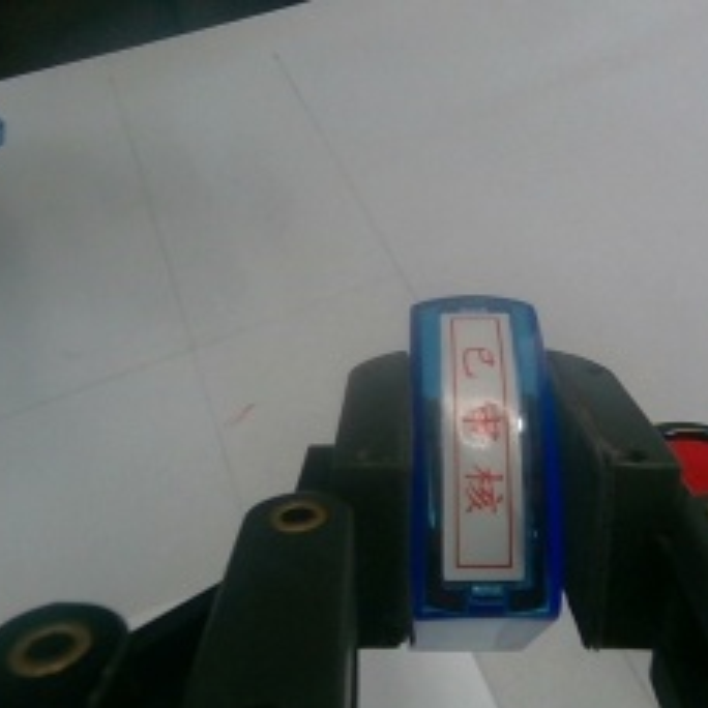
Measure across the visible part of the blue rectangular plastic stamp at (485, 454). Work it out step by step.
Physical size ≈ 5.0 cm
Opposite edges: (484, 299), (488, 647)
Size in the image = √((488 - 484)² + (647 - 299)²) = 348 px
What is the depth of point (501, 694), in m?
0.192
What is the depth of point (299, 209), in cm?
31.8
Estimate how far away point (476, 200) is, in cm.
31.3
